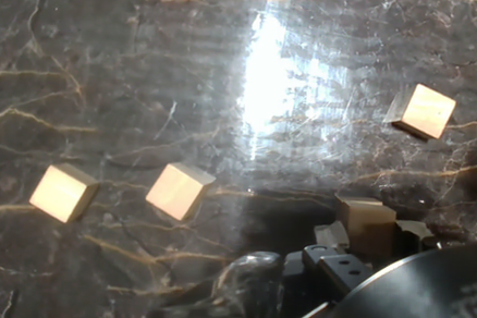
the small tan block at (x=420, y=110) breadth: 2.1 centimetres
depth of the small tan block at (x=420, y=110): 22.9 centimetres
